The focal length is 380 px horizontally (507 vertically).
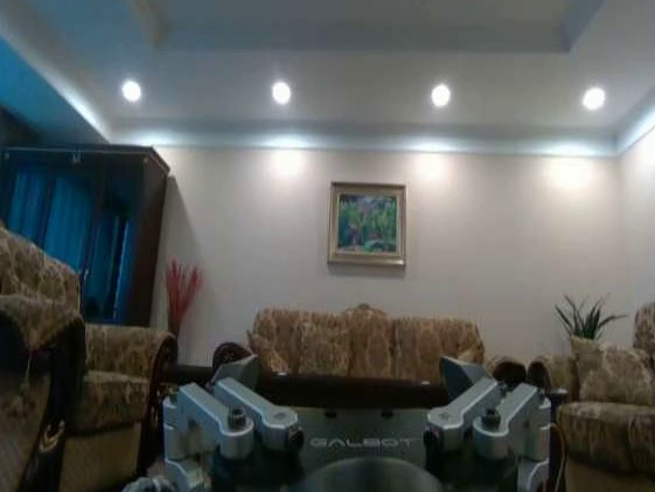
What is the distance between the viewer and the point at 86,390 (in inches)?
65.75

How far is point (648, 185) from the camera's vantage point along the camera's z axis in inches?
132.64

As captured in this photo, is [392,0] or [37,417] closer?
[37,417]

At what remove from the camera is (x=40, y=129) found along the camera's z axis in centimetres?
412.2

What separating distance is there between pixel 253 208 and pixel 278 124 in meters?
0.746

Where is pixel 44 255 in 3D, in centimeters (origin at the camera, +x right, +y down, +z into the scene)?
(-166.9, 4.1, 223.8)

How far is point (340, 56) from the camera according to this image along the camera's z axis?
325.4cm

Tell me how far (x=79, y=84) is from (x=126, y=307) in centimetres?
172.4

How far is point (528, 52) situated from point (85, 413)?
3492 mm

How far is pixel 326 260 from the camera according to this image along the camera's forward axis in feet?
12.532

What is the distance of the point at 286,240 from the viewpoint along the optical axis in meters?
3.891

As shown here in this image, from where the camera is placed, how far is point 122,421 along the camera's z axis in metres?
1.918

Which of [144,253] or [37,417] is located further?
[144,253]

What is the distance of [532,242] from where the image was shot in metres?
3.689

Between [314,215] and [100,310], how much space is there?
212.7 cm

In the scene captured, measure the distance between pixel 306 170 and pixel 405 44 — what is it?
56.18 inches

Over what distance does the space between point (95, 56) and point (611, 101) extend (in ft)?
15.712

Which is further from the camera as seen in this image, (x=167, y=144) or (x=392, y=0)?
(x=167, y=144)

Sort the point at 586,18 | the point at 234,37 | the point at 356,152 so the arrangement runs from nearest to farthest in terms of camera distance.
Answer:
the point at 586,18, the point at 234,37, the point at 356,152

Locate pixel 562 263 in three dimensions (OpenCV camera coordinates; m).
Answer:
(2.287, 0.127, 3.624)

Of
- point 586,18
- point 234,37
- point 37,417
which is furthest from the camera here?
point 234,37

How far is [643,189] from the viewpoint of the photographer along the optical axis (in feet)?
11.199

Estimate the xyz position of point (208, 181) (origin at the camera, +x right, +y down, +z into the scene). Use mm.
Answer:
(-1276, -522, 4089)
